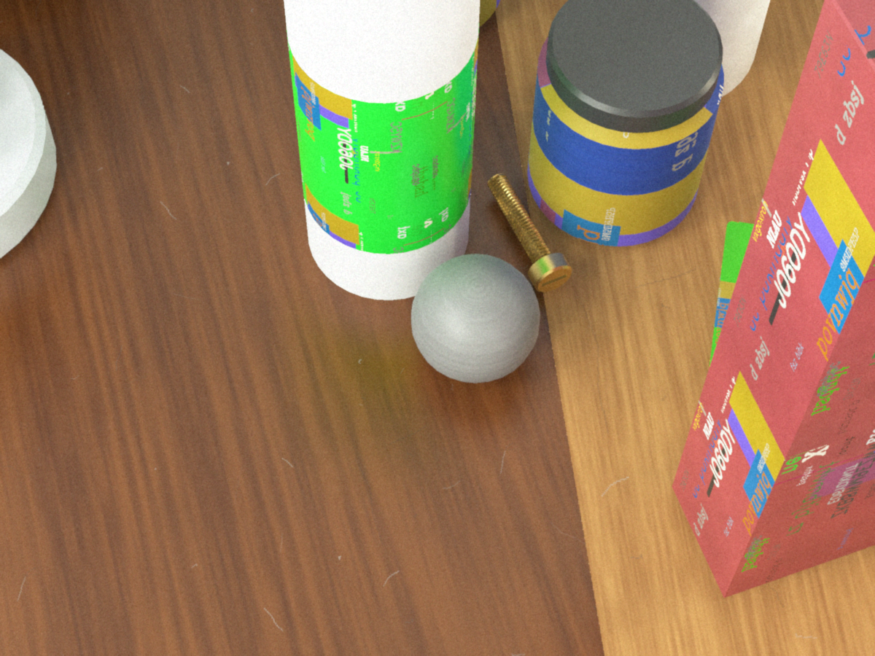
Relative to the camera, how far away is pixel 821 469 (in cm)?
62.6

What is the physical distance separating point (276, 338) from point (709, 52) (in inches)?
9.09

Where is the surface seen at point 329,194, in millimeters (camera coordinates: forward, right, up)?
(731, -46, 57)

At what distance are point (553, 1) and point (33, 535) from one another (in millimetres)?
375

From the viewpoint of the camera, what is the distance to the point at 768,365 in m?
0.59

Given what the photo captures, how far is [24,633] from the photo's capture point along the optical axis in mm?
712

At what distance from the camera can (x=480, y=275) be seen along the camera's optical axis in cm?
73.4

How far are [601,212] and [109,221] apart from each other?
23.2 centimetres

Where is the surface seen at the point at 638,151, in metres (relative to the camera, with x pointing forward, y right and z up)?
(0.735, 0.086, 0.075)

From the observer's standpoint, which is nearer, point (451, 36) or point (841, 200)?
point (841, 200)

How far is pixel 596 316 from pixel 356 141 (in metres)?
0.16

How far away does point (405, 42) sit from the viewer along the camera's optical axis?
0.63m

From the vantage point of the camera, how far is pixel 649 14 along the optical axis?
743mm

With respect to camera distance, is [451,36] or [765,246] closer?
[765,246]

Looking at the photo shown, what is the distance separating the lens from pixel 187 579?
72.4 centimetres

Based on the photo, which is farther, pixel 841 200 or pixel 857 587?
pixel 857 587

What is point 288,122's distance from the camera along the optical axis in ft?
2.76
